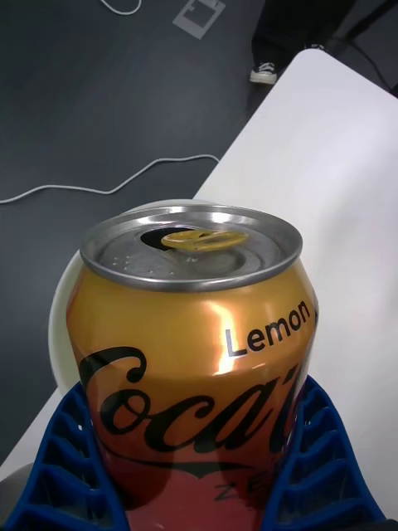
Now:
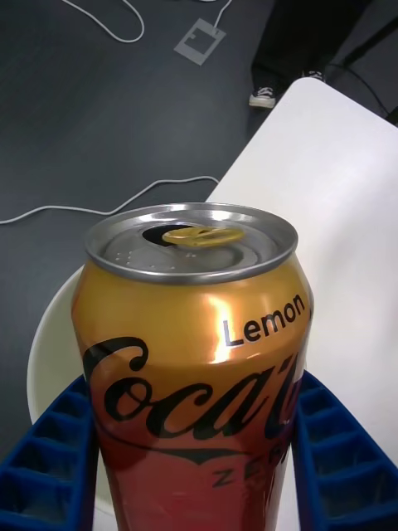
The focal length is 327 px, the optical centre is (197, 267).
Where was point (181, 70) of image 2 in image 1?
[180, 44]
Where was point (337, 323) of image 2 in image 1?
[336, 295]
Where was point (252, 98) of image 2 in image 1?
[253, 74]
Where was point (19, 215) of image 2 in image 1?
[19, 194]
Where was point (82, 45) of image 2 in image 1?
[78, 17]
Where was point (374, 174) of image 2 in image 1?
[375, 149]
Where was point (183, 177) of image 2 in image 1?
[183, 155]
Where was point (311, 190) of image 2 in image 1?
[312, 165]
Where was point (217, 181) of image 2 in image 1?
[217, 159]
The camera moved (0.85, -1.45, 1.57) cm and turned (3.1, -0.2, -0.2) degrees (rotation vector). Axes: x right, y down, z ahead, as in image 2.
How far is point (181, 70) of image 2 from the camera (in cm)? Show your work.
In image 1: (180, 44)
Lens distortion: small
Without the rotation = (180, 44) rotated by (-3.1, 0.2, 0.2) degrees = (182, 69)
Disparity in x = 182 − 181 = 1 px, too small to triangulate
Depth ≈ 152.3 cm
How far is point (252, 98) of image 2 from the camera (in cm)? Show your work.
In image 1: (253, 74)
Lens distortion: small
Without the rotation = (253, 74) rotated by (-3.1, 0.2, 0.2) degrees = (253, 97)
Disparity in x = 253 − 252 = 1 px, too small to triangulate
Depth ≈ 148.0 cm
